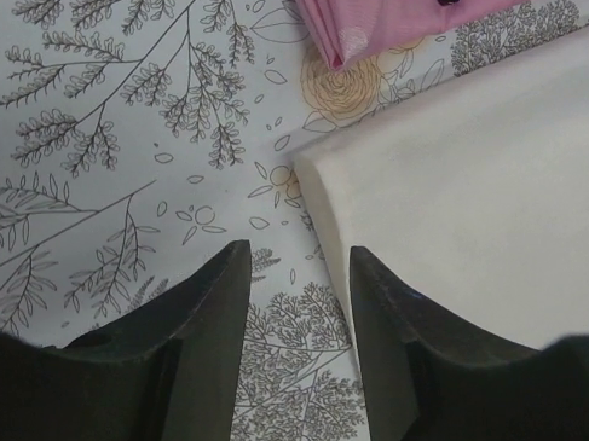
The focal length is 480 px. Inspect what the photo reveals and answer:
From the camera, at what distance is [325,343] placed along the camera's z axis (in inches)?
9.42

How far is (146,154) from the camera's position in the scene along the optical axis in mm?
185

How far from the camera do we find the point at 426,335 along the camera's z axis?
7.9cm

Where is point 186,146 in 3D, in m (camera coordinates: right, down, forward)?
(-0.043, -0.030, 0.190)

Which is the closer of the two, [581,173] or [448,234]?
[448,234]

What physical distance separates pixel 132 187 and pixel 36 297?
5.5 cm

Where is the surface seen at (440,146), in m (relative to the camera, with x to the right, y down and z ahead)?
(0.073, -0.037, 0.235)

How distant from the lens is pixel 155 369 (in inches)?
2.29

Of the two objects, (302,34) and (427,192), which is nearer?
(302,34)

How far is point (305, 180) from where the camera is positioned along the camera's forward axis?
0.662 ft

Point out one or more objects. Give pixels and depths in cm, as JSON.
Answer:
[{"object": "cream-white cloth napkin", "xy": [530, 183], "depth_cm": 26.3}]

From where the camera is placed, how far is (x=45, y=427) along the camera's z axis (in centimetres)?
4.0

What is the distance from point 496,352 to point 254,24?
159 millimetres

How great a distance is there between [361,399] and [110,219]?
160 millimetres

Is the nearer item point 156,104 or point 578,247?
point 156,104

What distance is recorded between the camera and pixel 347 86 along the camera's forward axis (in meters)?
0.209

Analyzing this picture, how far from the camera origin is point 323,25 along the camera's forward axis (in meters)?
0.184

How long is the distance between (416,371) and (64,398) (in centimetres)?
4.1
